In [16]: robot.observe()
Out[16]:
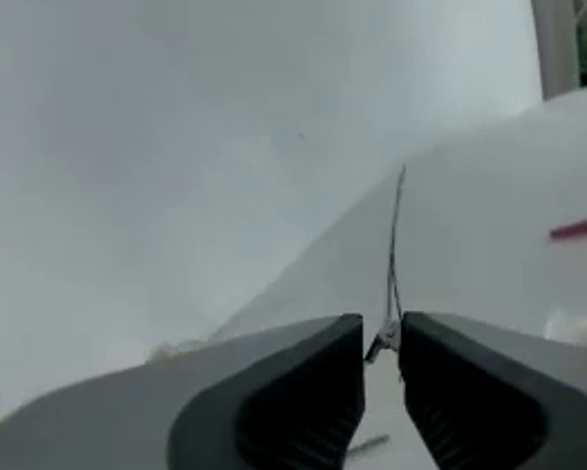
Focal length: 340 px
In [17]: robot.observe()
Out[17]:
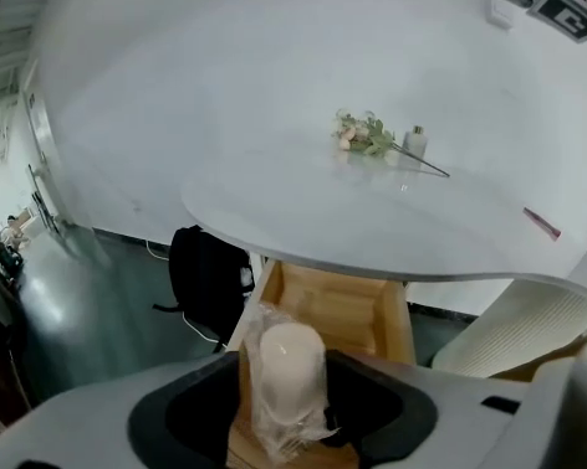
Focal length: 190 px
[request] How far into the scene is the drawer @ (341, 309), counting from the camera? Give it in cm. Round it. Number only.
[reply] 35
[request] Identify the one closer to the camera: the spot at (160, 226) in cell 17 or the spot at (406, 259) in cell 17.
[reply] spot at (406, 259) in cell 17
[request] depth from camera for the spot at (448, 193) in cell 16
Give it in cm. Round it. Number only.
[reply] 39
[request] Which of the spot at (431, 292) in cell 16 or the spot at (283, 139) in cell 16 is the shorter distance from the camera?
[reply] spot at (431, 292) in cell 16
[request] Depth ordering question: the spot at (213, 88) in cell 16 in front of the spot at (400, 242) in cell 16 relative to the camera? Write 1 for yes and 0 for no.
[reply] 1
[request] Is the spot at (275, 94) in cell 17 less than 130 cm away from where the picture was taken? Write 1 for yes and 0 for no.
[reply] 1
